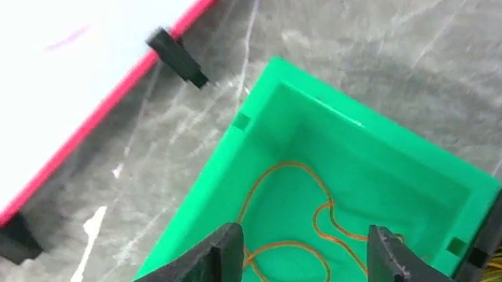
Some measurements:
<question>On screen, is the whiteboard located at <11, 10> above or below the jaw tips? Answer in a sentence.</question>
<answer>In the picture, the whiteboard located at <11, 10> is above the jaw tips.</answer>
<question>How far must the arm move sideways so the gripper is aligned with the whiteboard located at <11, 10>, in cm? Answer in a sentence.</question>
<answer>In the left-right direction, the whiteboard located at <11, 10> is displaced from the claw by 15.7 centimetres left.</answer>
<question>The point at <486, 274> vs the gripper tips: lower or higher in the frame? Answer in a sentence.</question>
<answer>The point at <486, 274> is lower in the frame.</answer>
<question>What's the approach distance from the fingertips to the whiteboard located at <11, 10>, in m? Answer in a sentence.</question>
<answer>The approach depth from the fingertips to the whiteboard located at <11, 10> is about 0.139 metres.</answer>
